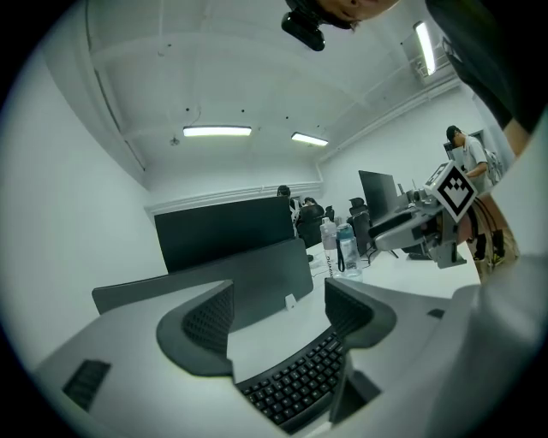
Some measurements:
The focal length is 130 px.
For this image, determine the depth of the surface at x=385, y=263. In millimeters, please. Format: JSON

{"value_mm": 489}

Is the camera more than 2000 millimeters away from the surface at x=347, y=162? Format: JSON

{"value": true}

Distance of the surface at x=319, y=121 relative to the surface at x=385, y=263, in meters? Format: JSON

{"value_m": 3.670}

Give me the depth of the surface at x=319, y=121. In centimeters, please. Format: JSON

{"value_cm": 283.4}

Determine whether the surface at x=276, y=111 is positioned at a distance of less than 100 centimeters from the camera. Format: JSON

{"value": false}

